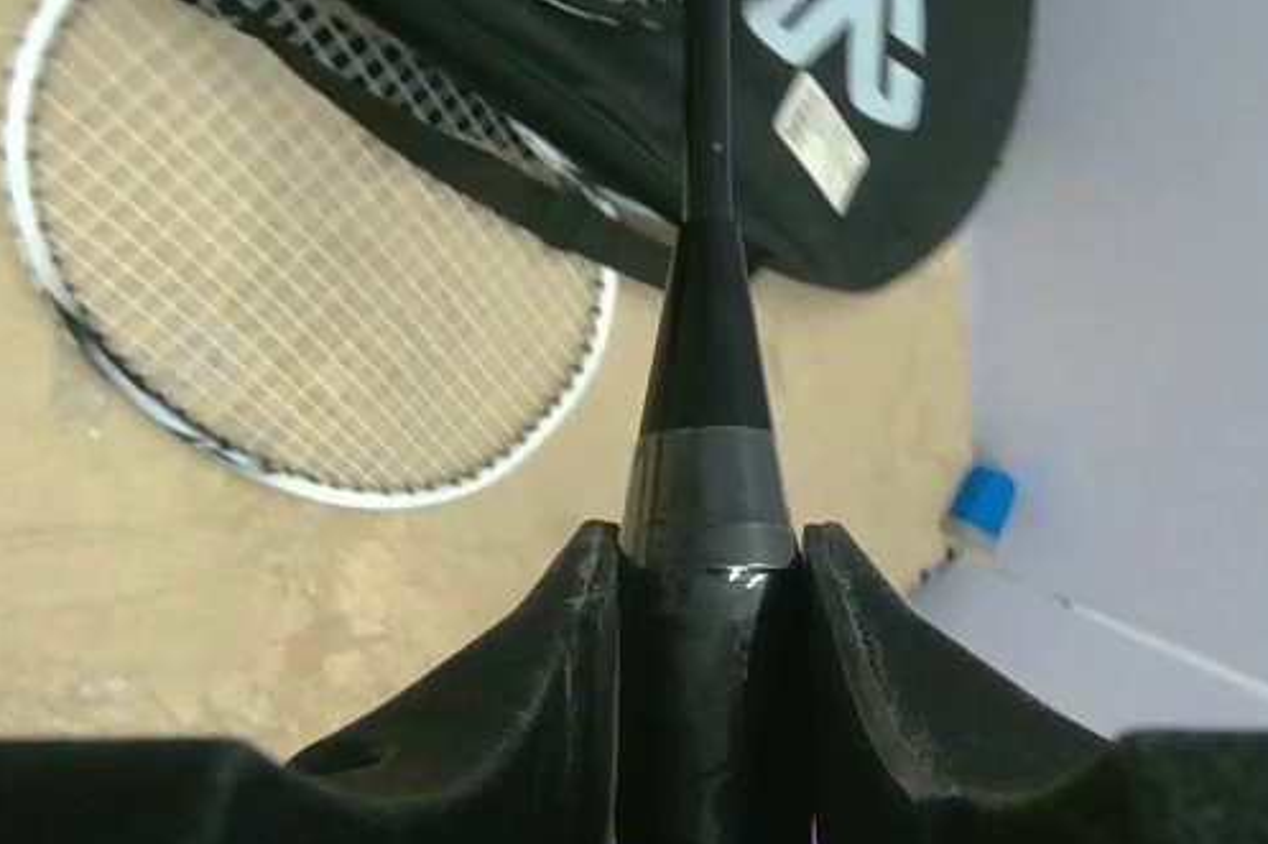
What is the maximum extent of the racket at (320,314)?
9.3 inches.
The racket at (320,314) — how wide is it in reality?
5.9 inches.
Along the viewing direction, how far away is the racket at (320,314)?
15.7 inches.
